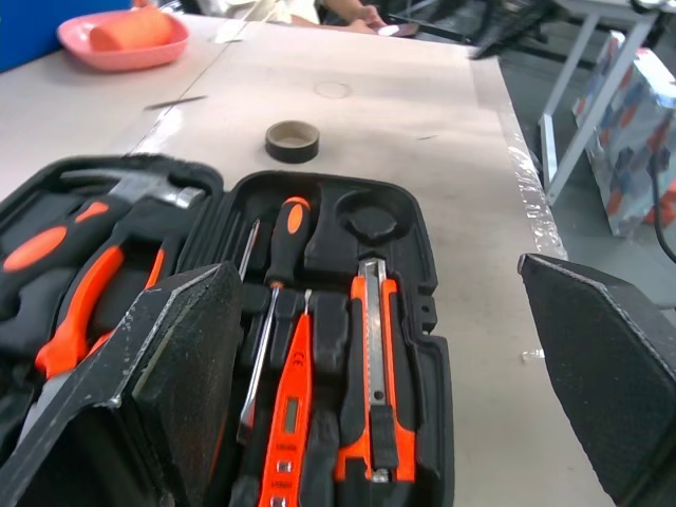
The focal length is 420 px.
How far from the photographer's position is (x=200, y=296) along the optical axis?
0.245 ft

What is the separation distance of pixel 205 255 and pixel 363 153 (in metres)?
0.20

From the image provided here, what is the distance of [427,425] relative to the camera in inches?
7.71

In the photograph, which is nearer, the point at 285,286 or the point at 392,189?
the point at 285,286

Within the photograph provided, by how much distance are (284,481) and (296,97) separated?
0.40 meters

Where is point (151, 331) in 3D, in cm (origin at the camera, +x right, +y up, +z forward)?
(-2.9, -1.2, 6.4)

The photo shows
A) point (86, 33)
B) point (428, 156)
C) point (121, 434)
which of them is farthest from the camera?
point (86, 33)

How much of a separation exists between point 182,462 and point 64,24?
1.871 feet

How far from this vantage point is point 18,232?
10.23 inches

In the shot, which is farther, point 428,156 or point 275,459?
point 428,156

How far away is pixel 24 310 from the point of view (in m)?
0.21

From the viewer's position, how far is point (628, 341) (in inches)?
2.51

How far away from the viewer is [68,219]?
0.869 feet

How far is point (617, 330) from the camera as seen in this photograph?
6.6 cm

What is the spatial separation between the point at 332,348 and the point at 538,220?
21.9cm

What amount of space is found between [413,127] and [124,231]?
0.29 metres

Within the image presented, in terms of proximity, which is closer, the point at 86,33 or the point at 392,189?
the point at 392,189

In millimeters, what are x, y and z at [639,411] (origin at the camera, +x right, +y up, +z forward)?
(45, -23, 61)

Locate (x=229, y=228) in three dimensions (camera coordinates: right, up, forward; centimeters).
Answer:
(-7.0, 1.7, 27.1)

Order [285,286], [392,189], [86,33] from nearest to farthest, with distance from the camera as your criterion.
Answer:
[285,286], [392,189], [86,33]

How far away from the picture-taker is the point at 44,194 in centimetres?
28.9

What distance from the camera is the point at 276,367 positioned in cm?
21.6

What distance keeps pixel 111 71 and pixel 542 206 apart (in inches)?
19.29
